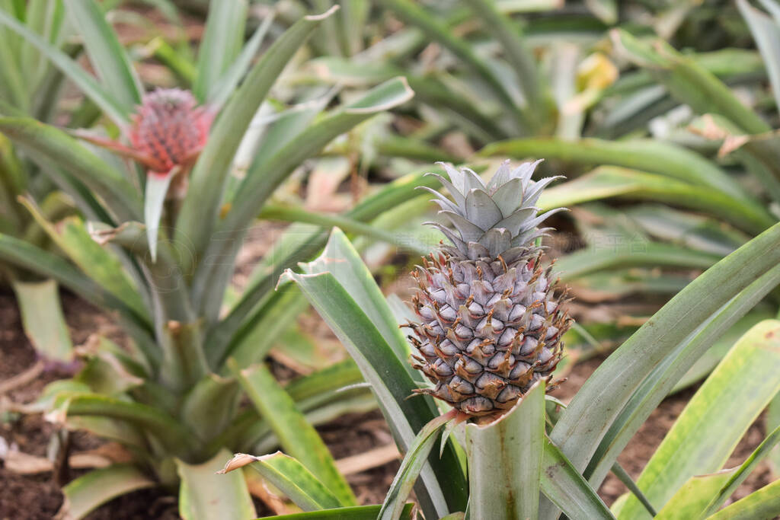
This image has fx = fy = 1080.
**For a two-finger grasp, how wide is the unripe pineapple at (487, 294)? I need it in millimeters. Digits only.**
112

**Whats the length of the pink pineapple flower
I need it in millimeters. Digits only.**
139

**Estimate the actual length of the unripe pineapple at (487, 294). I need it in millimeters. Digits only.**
196

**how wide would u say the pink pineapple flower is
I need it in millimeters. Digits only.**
87

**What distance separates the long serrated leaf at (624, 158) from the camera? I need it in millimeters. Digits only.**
1457

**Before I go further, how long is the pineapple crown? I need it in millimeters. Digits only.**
107

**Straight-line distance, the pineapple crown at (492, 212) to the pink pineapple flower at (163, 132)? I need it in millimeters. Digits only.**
438

